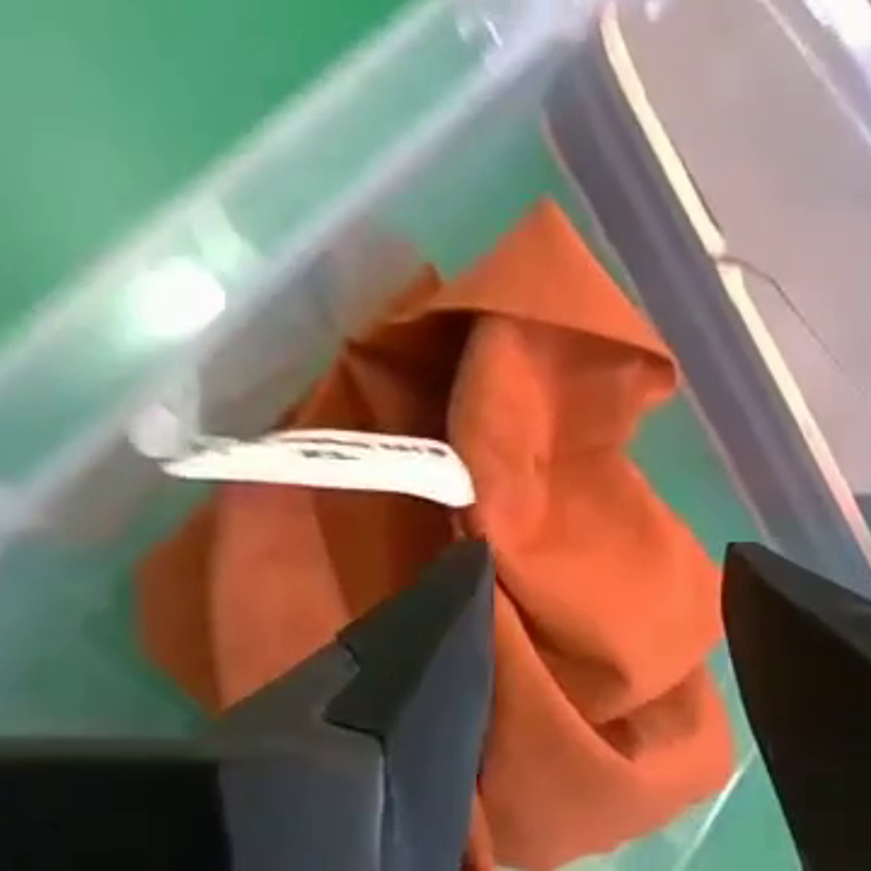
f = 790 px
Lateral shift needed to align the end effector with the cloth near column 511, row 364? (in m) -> left by 0.018 m
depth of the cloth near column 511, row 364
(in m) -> 0.192 m
